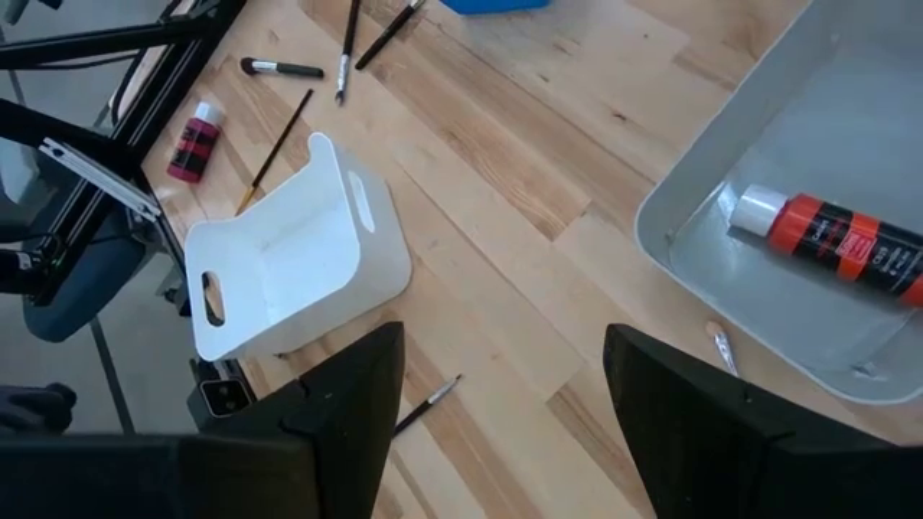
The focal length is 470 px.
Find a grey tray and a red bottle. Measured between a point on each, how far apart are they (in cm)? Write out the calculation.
Grey tray: pixel (815, 130), depth ≈ 28.9 cm
Red bottle: pixel (857, 245), depth ≈ 24.3 cm
Gap across the image ≈ 7.5 cm
Depth gap = 28.9 − 24.3 = 4.6 cm
Total distance = √(gap across the image² + depth gap²) = √(7.5² + 4.6²) = 8.8 cm
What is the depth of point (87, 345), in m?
2.267
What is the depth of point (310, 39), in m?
0.542
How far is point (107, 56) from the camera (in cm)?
78.1
